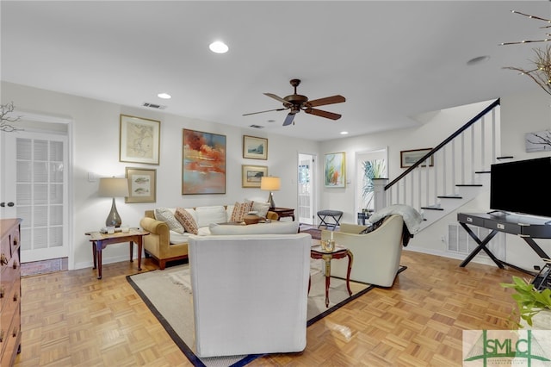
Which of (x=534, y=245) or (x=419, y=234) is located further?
(x=419, y=234)

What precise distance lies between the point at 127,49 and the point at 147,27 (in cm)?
50

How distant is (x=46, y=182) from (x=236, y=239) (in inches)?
154

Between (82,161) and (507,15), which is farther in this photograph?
(82,161)

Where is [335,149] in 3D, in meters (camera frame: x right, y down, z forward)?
(1.62, -0.92, 7.01)

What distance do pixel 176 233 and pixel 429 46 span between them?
12.7ft

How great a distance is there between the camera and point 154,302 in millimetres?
2643

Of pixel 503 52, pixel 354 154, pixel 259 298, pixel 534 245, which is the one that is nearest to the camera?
pixel 259 298

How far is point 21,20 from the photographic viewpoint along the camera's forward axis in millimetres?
2027

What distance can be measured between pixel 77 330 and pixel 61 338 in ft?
0.38

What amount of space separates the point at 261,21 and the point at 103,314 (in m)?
2.93

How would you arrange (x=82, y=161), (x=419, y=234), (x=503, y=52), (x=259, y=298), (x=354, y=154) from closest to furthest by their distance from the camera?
(x=259, y=298) < (x=503, y=52) < (x=82, y=161) < (x=419, y=234) < (x=354, y=154)

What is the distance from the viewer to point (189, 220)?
4117 mm

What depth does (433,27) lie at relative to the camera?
6.84ft

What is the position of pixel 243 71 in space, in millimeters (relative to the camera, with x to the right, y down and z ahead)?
(-363, -1253, 2904)

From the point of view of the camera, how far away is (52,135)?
3918 millimetres

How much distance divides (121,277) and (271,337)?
2.51 metres

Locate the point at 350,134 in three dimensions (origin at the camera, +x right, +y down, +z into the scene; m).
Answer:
(1.86, -1.20, 6.38)

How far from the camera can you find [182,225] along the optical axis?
4105 millimetres

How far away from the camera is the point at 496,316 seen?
2396 millimetres

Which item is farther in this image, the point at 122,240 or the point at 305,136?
the point at 305,136

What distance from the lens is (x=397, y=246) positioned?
9.82 ft

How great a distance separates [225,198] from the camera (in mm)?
5379
